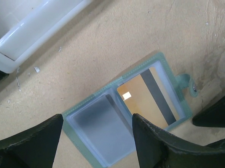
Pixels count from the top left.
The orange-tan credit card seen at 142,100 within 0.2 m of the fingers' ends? Yes.
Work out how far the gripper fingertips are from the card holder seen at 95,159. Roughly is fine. Approx. 9 cm.
